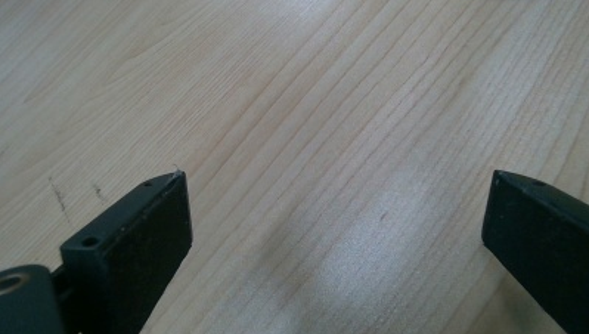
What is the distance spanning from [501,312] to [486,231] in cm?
2.5

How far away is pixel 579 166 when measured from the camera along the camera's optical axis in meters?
0.103

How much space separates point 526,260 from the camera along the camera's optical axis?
7.1 cm

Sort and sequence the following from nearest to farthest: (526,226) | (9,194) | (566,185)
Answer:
(526,226) → (566,185) → (9,194)

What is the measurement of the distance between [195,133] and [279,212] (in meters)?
0.065

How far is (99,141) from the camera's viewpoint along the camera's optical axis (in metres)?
0.188

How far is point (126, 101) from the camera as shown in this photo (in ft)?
0.635

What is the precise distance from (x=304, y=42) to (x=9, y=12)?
305mm

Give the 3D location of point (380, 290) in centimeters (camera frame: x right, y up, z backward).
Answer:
(3.0, -4.3, -11.1)

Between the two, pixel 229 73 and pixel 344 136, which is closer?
pixel 344 136

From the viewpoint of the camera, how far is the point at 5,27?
28.7 centimetres

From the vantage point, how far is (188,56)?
190 mm

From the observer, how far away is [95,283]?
6.0 centimetres

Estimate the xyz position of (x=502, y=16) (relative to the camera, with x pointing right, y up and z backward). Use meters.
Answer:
(0.088, 0.063, -0.132)

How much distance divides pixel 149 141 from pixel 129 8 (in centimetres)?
12.3

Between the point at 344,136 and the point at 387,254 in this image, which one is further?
the point at 344,136

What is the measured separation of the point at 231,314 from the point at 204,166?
0.068 m

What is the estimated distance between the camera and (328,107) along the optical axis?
5.70 inches

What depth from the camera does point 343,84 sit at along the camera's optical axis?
5.76 inches

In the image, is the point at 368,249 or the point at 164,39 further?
the point at 164,39

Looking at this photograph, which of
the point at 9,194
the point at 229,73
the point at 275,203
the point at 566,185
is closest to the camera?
the point at 566,185

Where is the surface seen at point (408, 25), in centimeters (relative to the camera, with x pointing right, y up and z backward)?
(5.3, 6.5, -14.6)
